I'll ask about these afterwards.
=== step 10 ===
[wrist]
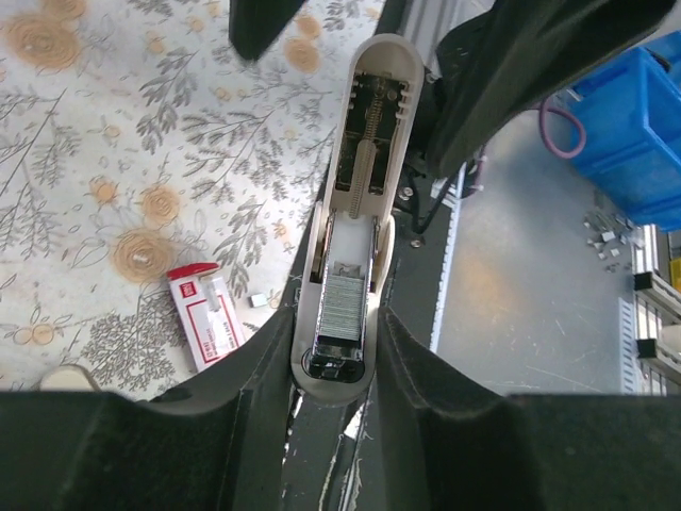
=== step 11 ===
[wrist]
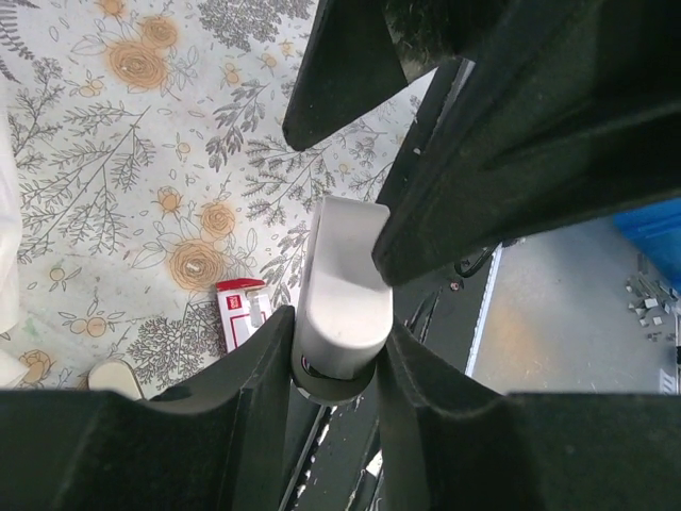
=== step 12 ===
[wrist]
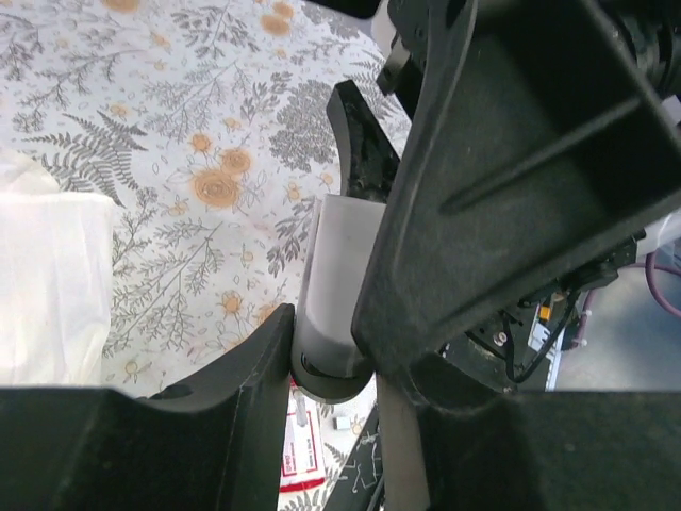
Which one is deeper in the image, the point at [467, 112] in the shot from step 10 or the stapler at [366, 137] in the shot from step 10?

stapler at [366, 137] in the shot from step 10

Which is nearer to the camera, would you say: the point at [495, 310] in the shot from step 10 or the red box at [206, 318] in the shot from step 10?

red box at [206, 318] in the shot from step 10

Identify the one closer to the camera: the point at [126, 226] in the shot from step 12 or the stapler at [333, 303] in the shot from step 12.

stapler at [333, 303] in the shot from step 12

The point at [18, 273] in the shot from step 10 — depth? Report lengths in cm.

25.6

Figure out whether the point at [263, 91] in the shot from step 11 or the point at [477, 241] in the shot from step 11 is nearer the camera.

point at [477, 241] in the shot from step 11

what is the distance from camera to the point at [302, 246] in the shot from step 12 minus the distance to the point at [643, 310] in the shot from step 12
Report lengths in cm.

-15.0

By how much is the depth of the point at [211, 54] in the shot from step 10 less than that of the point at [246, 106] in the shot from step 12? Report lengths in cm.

9.4

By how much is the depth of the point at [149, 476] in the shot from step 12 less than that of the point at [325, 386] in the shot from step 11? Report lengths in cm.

7.4

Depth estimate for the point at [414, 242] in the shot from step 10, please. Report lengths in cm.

42.6

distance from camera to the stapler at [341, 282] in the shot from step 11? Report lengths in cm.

11.2

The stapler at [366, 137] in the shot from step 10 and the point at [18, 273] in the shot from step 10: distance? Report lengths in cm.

25.1

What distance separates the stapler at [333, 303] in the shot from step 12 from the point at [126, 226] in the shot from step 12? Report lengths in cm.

30.2

